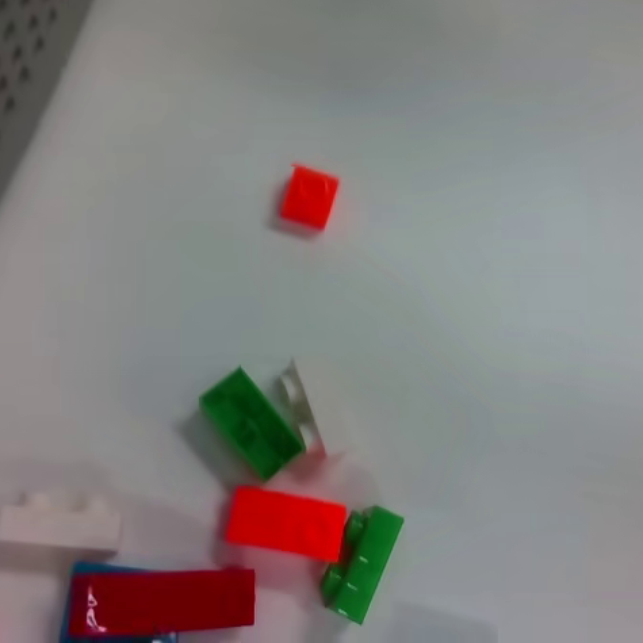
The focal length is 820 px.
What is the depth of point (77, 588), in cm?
21.5
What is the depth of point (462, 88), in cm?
29.6
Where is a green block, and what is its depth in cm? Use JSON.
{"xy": [362, 561], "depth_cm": 23.3}
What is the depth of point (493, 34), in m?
0.304
